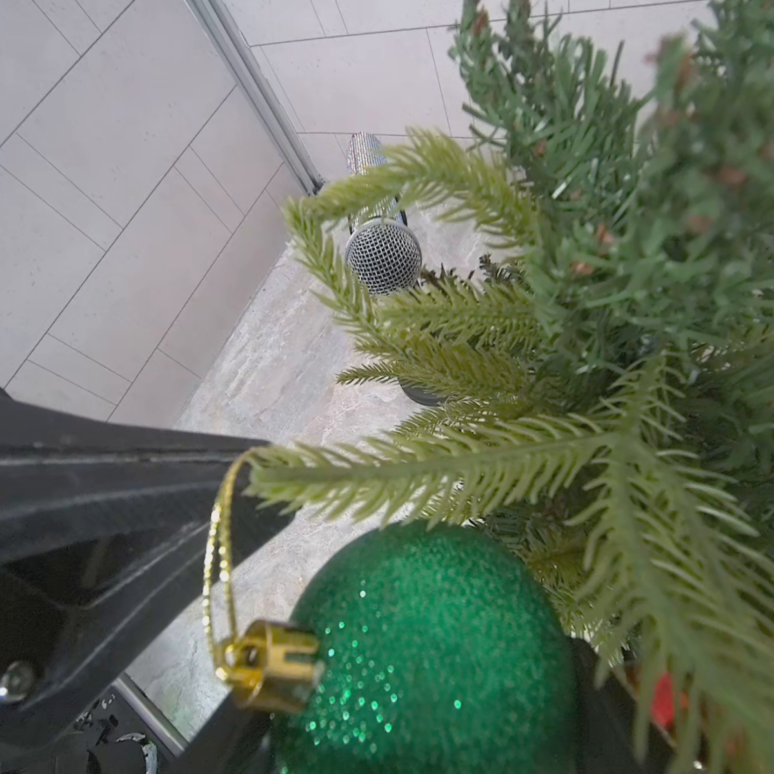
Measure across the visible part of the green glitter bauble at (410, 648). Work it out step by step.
True size ≈ 4.2 cm
Edges: (320, 648), (568, 648)
Apparent size = 568 - 320 = 248 px
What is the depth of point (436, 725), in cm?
6.3
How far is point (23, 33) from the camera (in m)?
0.444
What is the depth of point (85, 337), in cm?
56.8
